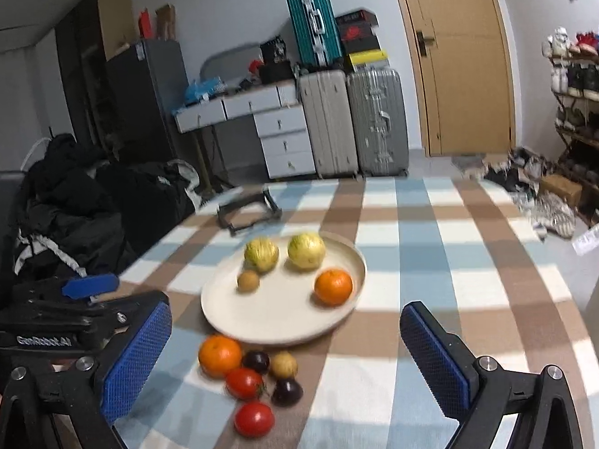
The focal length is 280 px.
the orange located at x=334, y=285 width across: 1.6 inches
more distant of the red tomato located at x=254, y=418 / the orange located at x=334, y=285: The orange
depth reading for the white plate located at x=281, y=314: 11.8 inches
